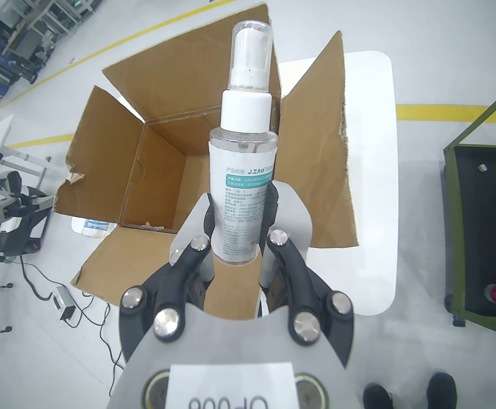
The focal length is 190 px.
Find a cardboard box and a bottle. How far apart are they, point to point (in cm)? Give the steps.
Cardboard box: at (138, 176), depth: about 39.6 cm
Bottle: at (243, 146), depth: about 9.8 cm
Offset in the image plane: about 22.4 cm
Depth offset = 39.6 - 9.8 = 29.8 cm
Distance = sqrt(offset in the image plane^2 + depth offset^2) = sqrt(22.4^2 + 29.8^2) = 37.3 cm
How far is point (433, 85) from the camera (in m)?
0.907
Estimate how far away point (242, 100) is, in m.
0.094
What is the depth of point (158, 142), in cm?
44.2
